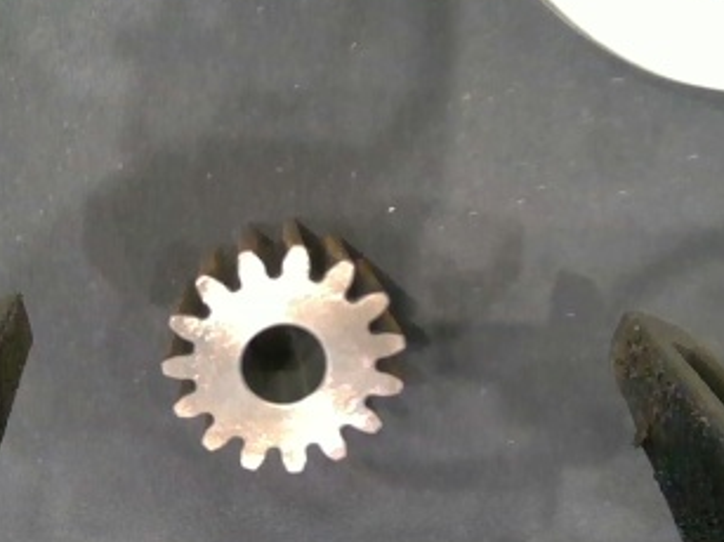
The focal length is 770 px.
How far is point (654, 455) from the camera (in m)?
0.116
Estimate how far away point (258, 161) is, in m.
0.145
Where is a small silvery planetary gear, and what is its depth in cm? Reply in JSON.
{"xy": [270, 394], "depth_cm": 14.2}
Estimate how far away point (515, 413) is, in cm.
16.7
